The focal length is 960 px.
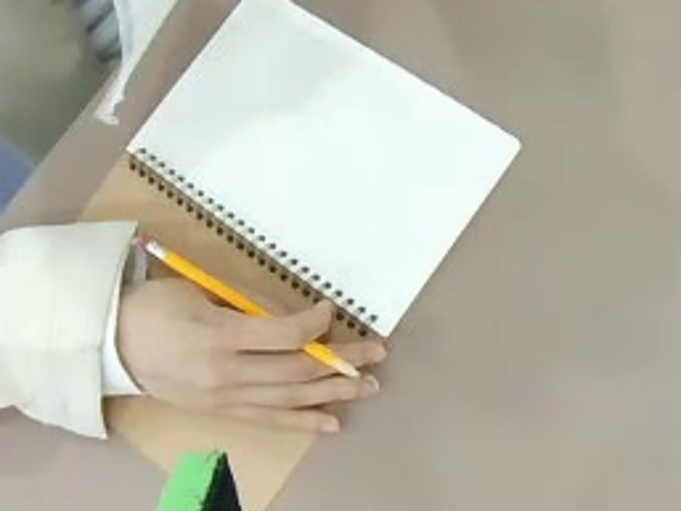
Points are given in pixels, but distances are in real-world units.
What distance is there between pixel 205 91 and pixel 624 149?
0.263 meters

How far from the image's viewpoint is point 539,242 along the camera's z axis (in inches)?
21.24

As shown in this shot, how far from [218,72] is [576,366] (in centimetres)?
28.7

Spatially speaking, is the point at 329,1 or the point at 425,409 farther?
the point at 329,1

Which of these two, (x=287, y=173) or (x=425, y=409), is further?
(x=287, y=173)

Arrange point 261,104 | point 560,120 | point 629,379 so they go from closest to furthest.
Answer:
point 629,379 < point 560,120 < point 261,104

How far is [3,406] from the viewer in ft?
1.832

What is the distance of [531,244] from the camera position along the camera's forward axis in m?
0.541

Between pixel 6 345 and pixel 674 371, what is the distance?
380mm

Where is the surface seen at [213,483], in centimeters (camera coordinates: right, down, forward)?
(-1.9, 3.3, 13.6)

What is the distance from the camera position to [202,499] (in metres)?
0.132

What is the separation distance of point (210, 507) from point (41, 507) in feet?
1.584

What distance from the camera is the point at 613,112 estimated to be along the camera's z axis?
1.788 ft

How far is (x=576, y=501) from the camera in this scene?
50.6cm

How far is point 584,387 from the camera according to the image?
518mm

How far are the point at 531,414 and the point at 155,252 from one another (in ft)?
0.789

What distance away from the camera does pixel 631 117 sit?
0.543 m

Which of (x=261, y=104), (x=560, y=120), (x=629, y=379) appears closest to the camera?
(x=629, y=379)

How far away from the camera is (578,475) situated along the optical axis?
51.0 centimetres

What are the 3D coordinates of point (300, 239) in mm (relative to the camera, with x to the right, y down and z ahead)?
(-24, -9, 568)

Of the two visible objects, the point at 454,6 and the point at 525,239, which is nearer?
the point at 525,239

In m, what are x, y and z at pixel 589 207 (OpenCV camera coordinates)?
(0.143, -0.026, 0.538)
